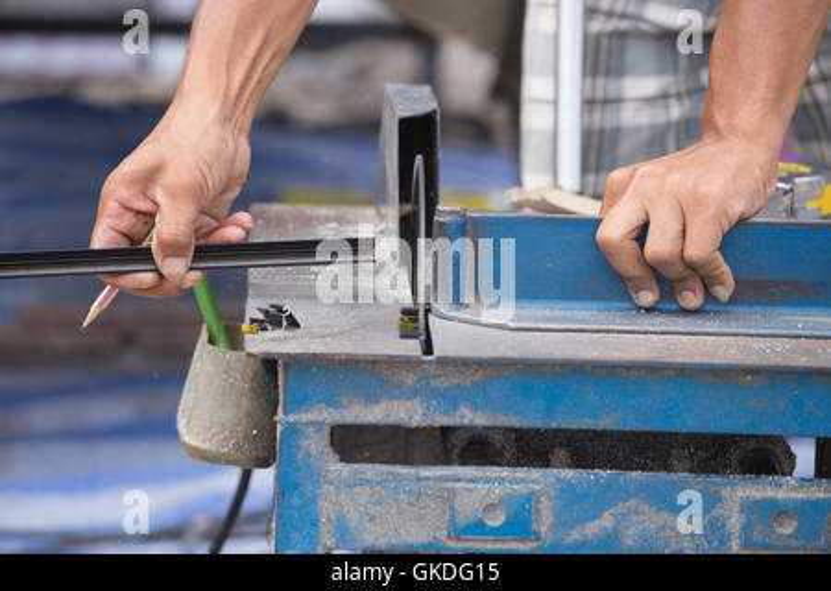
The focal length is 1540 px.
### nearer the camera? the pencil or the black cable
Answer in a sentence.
Looking at the pencil and the black cable, what sits nearer the lens is the pencil.

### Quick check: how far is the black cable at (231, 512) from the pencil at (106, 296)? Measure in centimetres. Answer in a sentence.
In the real scene, the black cable at (231, 512) and the pencil at (106, 296) are separated by 39 cm, point to point.

